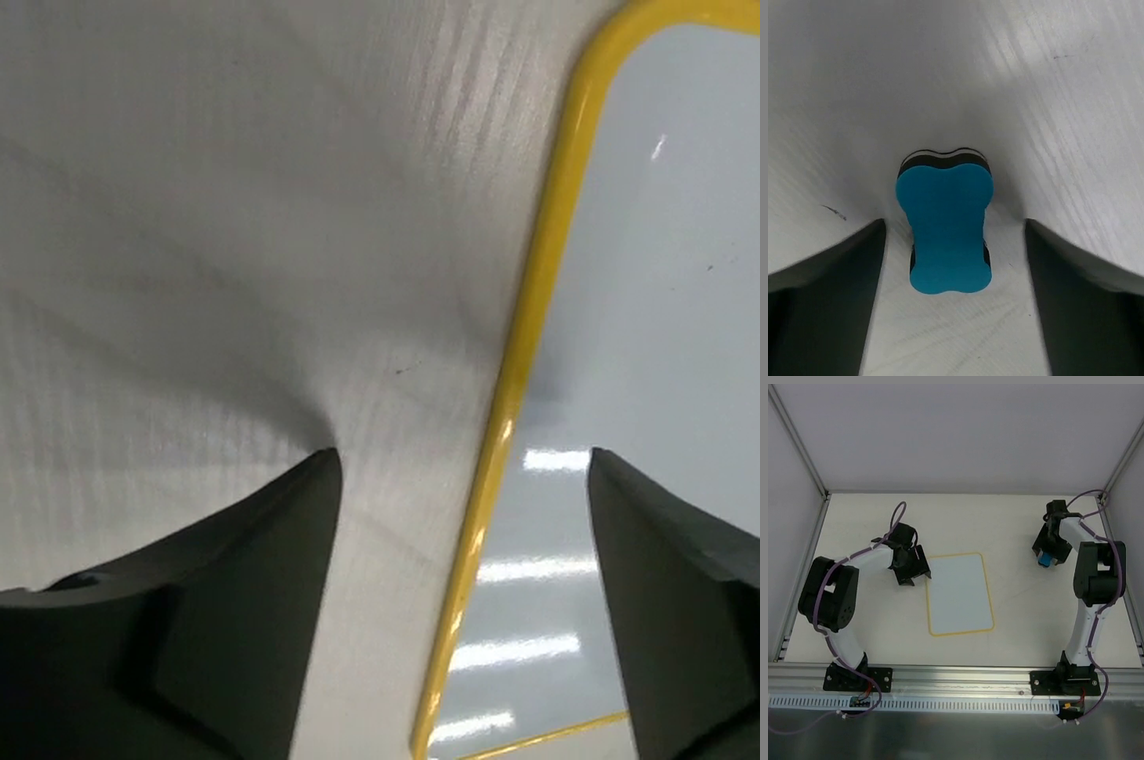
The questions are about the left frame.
**Question:** Is the board @ x=751, y=270 left or right of the robot hand?
**Answer:** Right!

